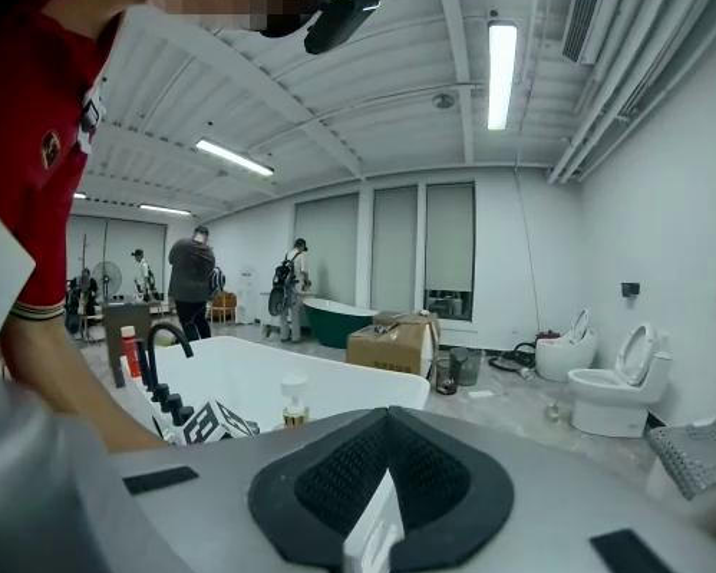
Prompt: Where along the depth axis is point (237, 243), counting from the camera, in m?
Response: 5.505

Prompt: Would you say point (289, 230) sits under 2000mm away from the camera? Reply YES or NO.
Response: NO.

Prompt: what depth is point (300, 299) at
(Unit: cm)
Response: 388.2

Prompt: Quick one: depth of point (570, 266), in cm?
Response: 228.6

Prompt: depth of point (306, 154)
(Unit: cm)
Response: 335.7

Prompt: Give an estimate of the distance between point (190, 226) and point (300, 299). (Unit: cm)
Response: 504.6

